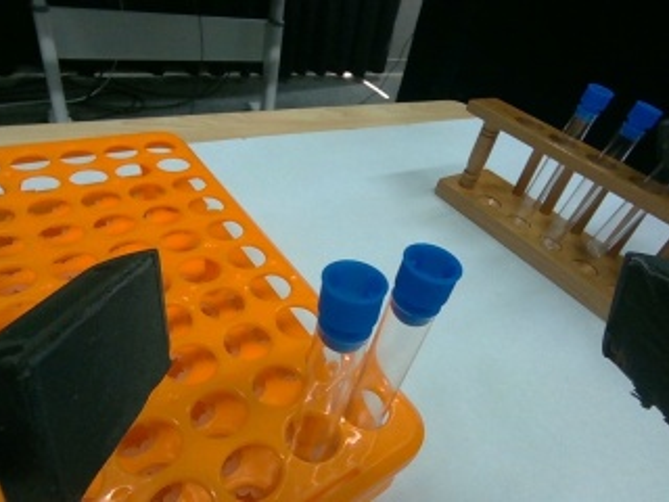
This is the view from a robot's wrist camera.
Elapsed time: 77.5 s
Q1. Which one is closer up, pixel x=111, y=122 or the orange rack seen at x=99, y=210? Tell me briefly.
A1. Should be the orange rack seen at x=99, y=210.

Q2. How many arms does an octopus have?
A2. An octopus has eight arms.

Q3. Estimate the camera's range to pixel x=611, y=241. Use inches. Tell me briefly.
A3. About 12.3 inches.

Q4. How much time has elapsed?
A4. The elapsed time is 77.5 s.

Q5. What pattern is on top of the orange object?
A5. It has rows of round holes.

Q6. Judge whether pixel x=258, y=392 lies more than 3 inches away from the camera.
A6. yes

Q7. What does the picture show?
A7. It shows clear test tubes with blue caps standing in an orange rack and a wooden rack on a white-covered table, with dark gripper fingers at the edges.

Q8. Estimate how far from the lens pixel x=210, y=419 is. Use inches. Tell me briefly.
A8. That's 6.0 inches.

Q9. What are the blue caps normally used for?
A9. They are used to close the tops of tubes.

